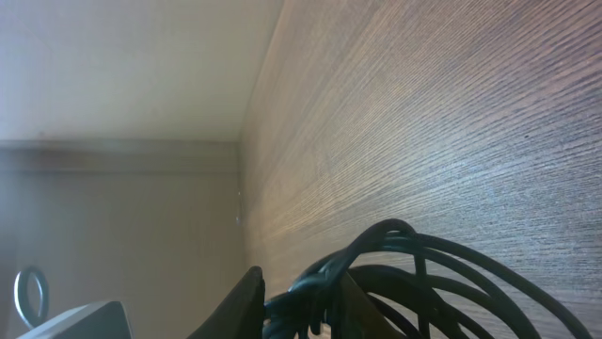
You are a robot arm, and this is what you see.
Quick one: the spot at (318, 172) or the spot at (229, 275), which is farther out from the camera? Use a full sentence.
Between the spot at (229, 275) and the spot at (318, 172), the one lying at greater depth is the spot at (229, 275).
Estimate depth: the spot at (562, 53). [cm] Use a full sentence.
The depth of the spot at (562, 53) is 14 centimeters.
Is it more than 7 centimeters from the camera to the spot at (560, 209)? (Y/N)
Y
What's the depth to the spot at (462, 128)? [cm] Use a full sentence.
The depth at the spot at (462, 128) is 19 centimeters.
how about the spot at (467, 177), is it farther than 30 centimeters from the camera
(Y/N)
N
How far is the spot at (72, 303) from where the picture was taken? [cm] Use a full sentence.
The spot at (72, 303) lies at roughly 80 centimeters from the camera.
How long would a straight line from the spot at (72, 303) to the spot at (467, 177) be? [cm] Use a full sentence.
A straight line from the spot at (72, 303) to the spot at (467, 177) would be 99 centimeters long.
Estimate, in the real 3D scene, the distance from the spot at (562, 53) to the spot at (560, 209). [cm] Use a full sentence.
Going straight from the spot at (562, 53) to the spot at (560, 209) covers 7 centimeters.
